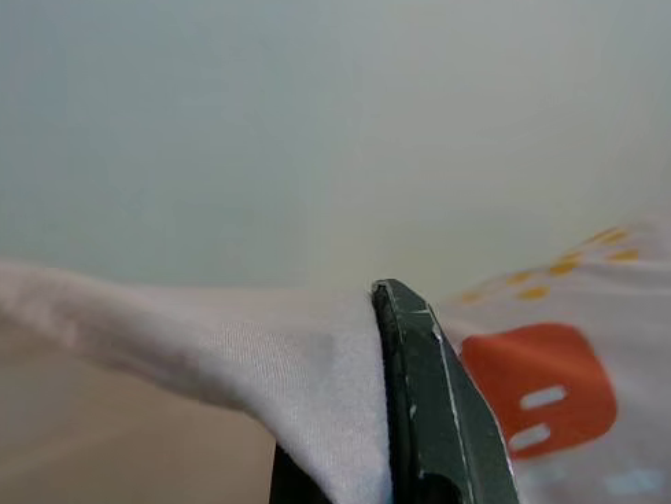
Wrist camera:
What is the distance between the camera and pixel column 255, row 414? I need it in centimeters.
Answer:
7.2 cm
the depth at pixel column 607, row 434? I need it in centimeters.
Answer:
13.0 cm
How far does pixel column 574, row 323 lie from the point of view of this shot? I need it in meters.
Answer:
0.155 m
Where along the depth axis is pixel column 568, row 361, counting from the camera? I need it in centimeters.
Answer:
14.5 cm
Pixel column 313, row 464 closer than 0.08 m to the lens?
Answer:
yes
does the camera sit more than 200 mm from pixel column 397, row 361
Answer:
no
